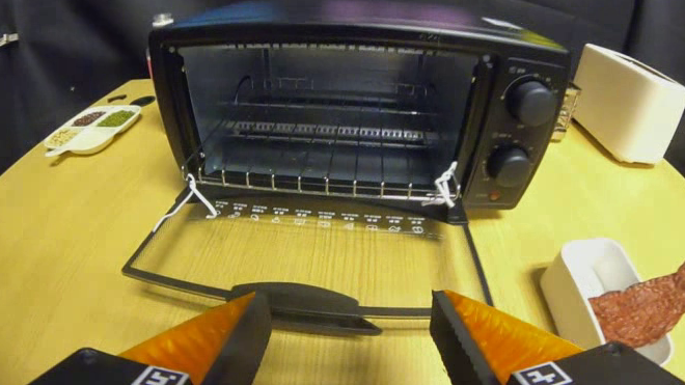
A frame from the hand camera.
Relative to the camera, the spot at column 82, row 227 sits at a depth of 0.279 m.
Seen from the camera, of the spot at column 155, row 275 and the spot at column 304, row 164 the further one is the spot at column 304, row 164.
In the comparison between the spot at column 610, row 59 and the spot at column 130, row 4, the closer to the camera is the spot at column 610, row 59.
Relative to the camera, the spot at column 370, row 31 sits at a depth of 0.198 m.
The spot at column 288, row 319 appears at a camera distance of 0.213 m.
